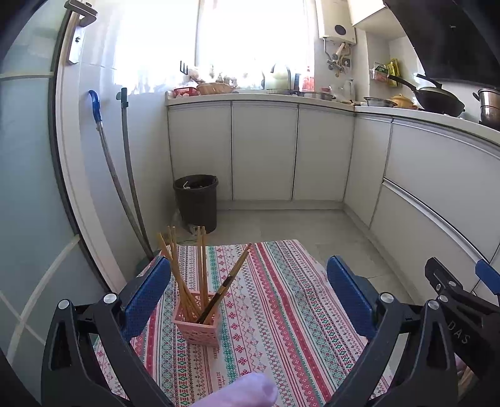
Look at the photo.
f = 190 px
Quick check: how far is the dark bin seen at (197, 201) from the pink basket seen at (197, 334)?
About 76 cm
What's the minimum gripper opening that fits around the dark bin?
About 22 cm
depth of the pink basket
About 28 cm
